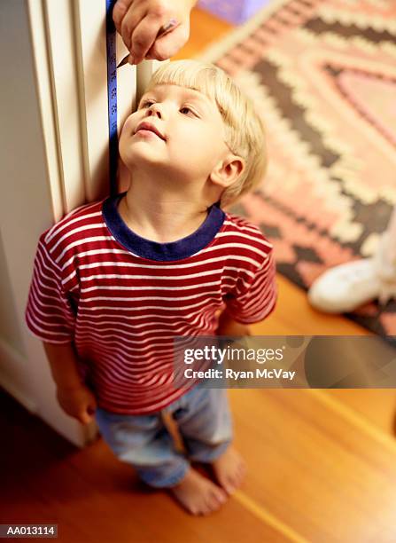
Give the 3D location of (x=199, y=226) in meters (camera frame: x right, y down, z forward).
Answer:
(0.00, -0.06, 0.80)

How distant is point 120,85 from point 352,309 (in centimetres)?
88

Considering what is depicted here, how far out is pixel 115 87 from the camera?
2.37 ft

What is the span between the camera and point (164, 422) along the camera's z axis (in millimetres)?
1179

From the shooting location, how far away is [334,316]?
1.46 m

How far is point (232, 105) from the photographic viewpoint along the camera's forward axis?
0.74 m

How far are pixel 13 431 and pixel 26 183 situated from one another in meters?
0.66

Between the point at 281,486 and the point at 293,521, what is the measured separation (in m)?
0.07

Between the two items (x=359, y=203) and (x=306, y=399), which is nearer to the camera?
(x=306, y=399)

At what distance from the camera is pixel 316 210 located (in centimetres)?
160

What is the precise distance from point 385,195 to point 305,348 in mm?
706

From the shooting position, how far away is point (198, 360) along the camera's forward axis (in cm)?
99

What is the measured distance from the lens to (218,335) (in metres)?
1.03

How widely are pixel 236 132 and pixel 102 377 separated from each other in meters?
0.43

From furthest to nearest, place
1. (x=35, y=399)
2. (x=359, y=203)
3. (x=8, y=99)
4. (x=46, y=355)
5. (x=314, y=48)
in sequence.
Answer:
(x=314, y=48) > (x=359, y=203) > (x=35, y=399) > (x=46, y=355) > (x=8, y=99)

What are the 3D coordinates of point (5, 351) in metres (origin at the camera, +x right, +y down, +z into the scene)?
(-0.36, 0.15, 1.22)

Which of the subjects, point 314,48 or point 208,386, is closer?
point 208,386

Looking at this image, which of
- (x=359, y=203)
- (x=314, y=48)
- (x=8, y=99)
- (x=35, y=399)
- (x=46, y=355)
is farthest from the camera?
(x=314, y=48)

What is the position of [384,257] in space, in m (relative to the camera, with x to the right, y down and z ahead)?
(0.40, -0.03, 1.40)

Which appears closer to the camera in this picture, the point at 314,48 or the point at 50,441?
the point at 50,441

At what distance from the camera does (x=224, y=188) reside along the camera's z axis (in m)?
0.80

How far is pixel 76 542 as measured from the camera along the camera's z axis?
1.14m

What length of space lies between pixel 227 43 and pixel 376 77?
1.46 ft
